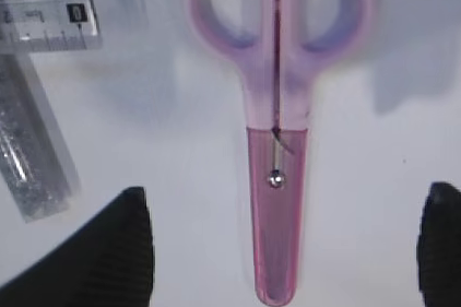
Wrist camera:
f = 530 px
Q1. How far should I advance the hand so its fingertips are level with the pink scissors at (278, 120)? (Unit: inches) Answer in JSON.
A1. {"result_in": 1.7}

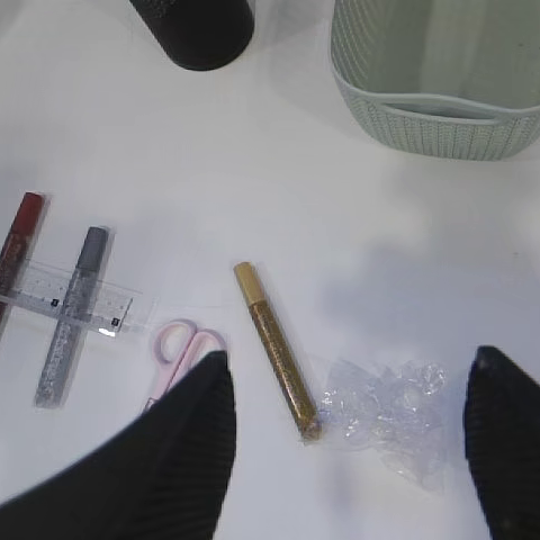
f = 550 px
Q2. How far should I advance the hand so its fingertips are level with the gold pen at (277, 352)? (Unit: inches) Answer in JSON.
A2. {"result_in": 8.0}

